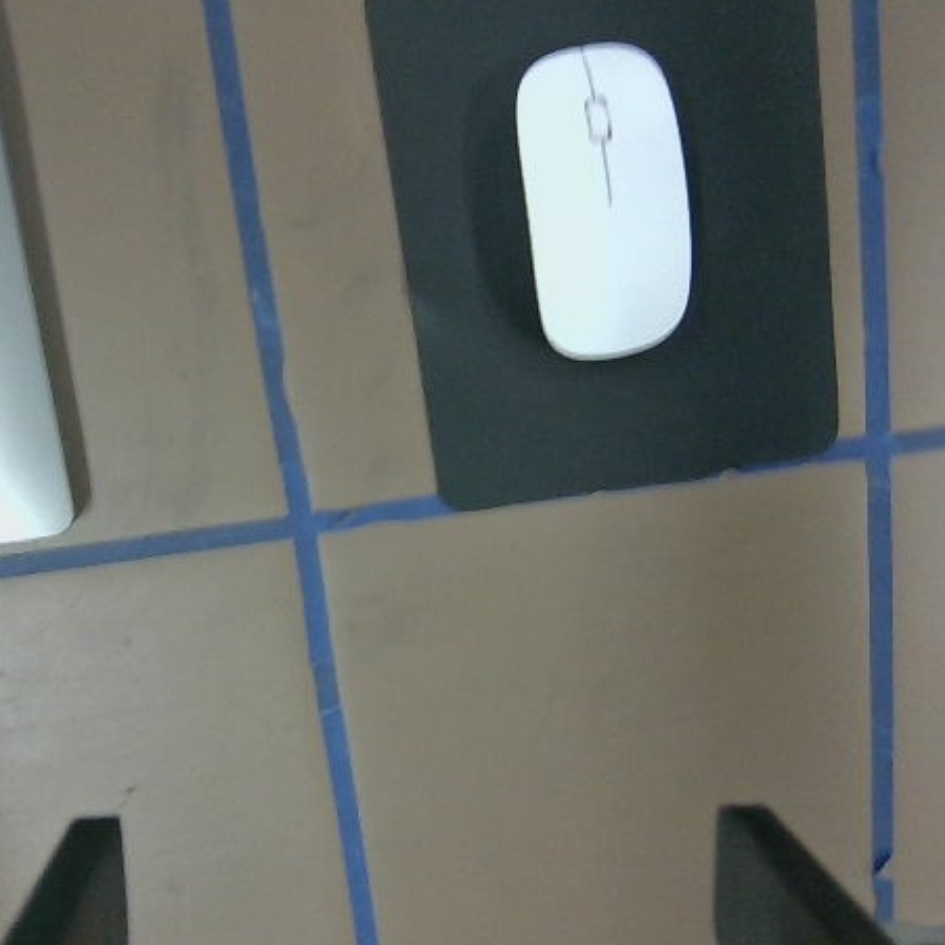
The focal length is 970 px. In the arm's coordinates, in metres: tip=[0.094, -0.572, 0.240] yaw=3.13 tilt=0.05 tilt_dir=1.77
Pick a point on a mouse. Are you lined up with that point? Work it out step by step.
Mouse: pixel (596, 116)
Where the gripper would land: (368, 535)
Gap right in the picture ≈ 0.082 m
Gap up in the picture ≈ 0.156 m
Picture right, in the arm's axes = (cos(yaw), sin(yaw)) = (cos(3.13), sin(3.13)) = (-1.000, 0.012)
Picture up, in the arm's axes = (-sin(yaw), cos(yaw)) = (-0.012, -1.000)
Move = gap right * picture right + gap up * picture up = 0.082 * (-1.000, 0.012) + 0.156 * (-0.012, -1.000) = (-0.084, -0.155) m
Target = tip + move = (0.094, -0.572) + (-0.084, -0.155) = (0.010, -0.727) m
Length of the move = sqrt((-0.084)^2 + (-0.155)^2) = 0.176 m
Lined up (within 0.02 m)? 0.176 >= 0.02, so no
